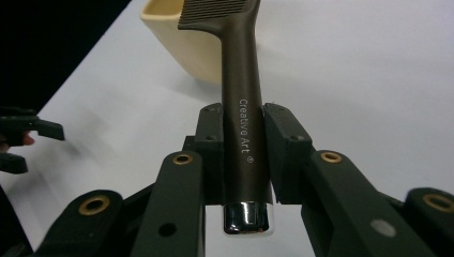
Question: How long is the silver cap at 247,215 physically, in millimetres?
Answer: 16 millimetres

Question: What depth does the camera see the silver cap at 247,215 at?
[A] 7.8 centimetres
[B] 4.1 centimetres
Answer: A

